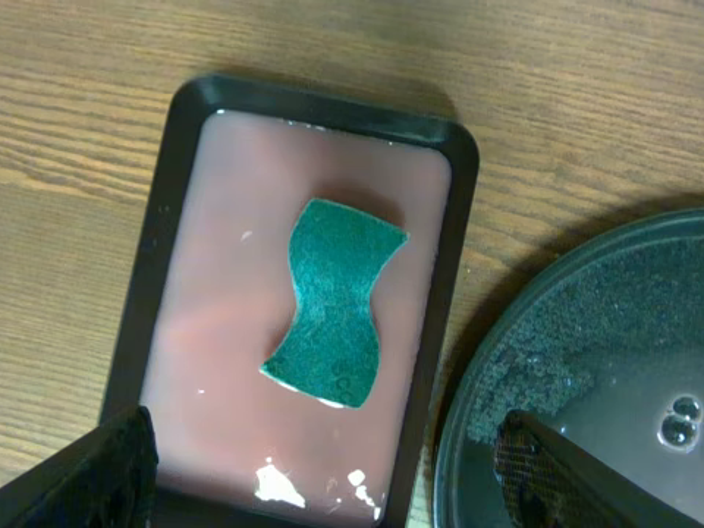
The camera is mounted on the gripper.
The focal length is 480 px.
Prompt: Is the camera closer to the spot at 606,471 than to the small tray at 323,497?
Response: yep

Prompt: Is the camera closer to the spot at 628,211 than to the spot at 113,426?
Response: nope

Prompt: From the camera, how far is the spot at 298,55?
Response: about 32.4 cm

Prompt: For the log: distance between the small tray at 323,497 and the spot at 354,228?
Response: about 17.6 cm

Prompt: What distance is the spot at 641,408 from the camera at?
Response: about 31.4 cm

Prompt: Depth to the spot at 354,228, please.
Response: about 28.8 cm

